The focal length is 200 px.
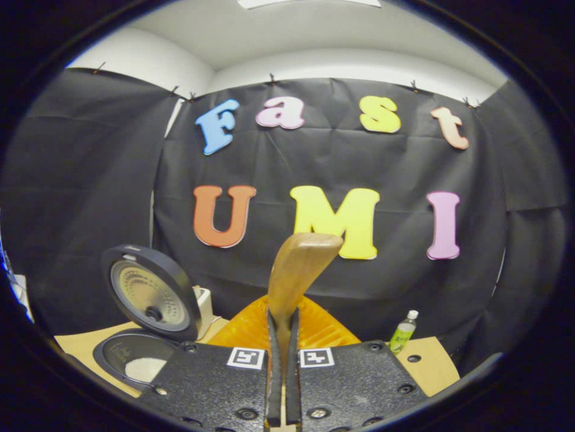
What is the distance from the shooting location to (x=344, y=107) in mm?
712

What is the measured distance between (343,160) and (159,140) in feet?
3.12

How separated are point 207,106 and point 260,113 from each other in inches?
14.43

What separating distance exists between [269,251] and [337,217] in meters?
0.29

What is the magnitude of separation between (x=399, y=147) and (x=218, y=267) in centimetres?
95.0

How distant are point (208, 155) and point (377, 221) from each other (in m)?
0.81

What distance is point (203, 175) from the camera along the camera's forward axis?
81.5 centimetres

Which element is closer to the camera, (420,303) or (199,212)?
(420,303)

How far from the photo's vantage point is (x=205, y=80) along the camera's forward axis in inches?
37.35

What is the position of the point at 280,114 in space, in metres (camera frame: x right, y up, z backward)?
(-0.026, 0.525, -0.770)

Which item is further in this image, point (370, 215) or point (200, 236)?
point (200, 236)

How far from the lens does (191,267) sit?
767 mm

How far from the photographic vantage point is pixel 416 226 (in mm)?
599

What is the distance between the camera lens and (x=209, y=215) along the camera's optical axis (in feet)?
2.56

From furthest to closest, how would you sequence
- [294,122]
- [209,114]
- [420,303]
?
[209,114]
[294,122]
[420,303]

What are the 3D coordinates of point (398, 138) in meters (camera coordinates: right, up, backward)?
(0.471, 0.367, -0.656)

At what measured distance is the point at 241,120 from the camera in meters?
0.81

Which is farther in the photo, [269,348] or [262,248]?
[262,248]

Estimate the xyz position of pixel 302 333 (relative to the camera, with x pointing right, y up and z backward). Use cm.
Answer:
(0.9, -6.8, -8.2)

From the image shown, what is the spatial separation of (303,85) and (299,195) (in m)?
0.66

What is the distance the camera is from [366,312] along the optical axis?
610mm

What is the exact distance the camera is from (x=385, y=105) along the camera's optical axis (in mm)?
671

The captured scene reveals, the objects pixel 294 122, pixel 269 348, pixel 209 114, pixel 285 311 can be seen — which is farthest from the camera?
pixel 209 114
